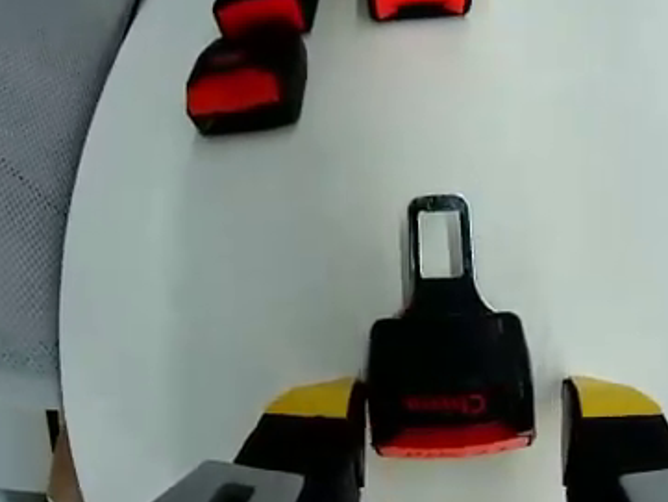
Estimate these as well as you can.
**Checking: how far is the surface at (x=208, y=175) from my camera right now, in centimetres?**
17.6 centimetres

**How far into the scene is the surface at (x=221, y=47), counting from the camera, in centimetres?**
15.4 centimetres

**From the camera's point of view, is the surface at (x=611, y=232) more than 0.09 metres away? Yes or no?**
yes

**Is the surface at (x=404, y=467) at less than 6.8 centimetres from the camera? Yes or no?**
no

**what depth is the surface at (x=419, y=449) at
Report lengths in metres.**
0.106 metres

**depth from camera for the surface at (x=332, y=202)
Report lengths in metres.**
0.157 metres

